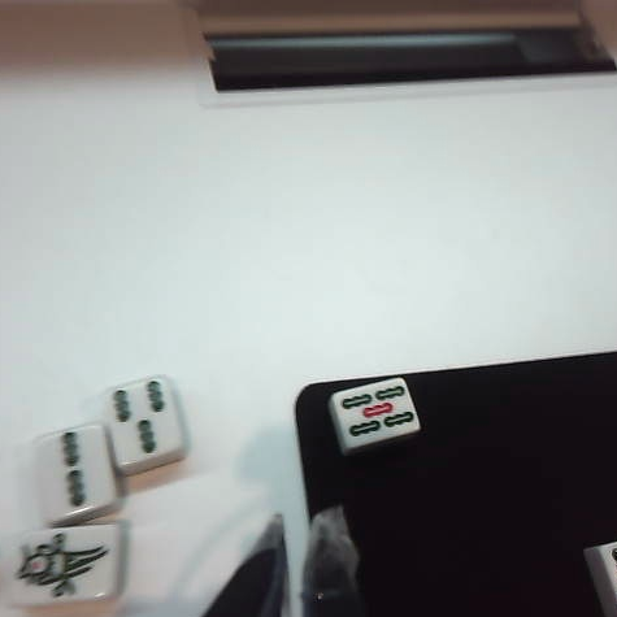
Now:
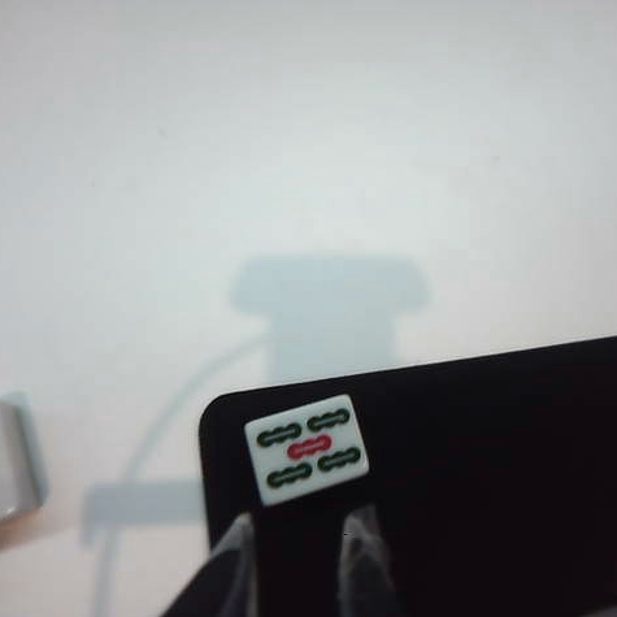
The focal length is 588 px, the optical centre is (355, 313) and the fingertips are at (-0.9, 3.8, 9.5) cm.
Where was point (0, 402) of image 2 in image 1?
[165, 378]
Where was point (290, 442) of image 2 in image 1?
[364, 406]
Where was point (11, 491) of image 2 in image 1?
[176, 434]
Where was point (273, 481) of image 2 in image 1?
[353, 431]
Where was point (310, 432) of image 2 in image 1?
[378, 400]
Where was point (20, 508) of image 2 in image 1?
[181, 446]
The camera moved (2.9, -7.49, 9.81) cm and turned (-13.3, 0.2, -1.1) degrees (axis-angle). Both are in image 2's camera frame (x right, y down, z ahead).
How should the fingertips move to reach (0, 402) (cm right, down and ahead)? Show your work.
Same point in image 1: (165, 378)
Lens distortion: small
With the camera's turn undone = (165, 378) rotated by (13.3, -0.2, 1.1) degrees = (162, 237)
Parallax in y = 237 - 402 = -165 px
Pixels from centre = 237 - 313 = -76 px
Depth = (focal length * move down - pixels from centre * move ahead) / parallax = (588 * (-7.49) - (-76) * 9.81) / (-165) = (-4404.12 - (-745.56)) / (-165) = -3658.56 / (-165) = 22.2 cm
Right of the camera: about -13.3 cm
Down from the camera: about 3.3 cm
From the fingertips = (right, down, depth) - fingertips = (-13.3, 3.3, 22.2) - (-0.9, 3.8, 9.5) = (-12.4, -0.5, 12.7) cm
Between the fingers? no
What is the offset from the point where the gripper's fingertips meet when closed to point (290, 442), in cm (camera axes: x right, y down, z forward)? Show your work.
Same point in image 1: (364, 406)
Lens distortion: small
With the camera's turn undone = (364, 406) rotated by (13.3, -0.2, 1.1) degrees = (361, 269)
Parallax in y = 269 - 442 = -173 px
Pixels from centre = 269 - 313 = -44 px
Depth = (focal length * move down - pixels from centre * move ahead) / parallax = (588 * (-7.49) - (-44) * 9.81) / (-173) = (-4404.12 - (-431.64)) / (-173) = -3972.48 / (-173) = 23.0 cm
Right of the camera = (x - centre x) * depth / focal length = (290 - 355) * 23.0 / 588 = -2.5 cm
Down from the camera = (y - centre y) * depth / focal length = (442 - 313) * 23.0 / 588 = 5.0 cm
From the fingertips = (right, down, depth) - fingertips = (-2.5, 5.0, 23.0) - (-0.9, 3.8, 9.5) = (-1.6, 1.2, 13.5) cm
Between the fingers? no
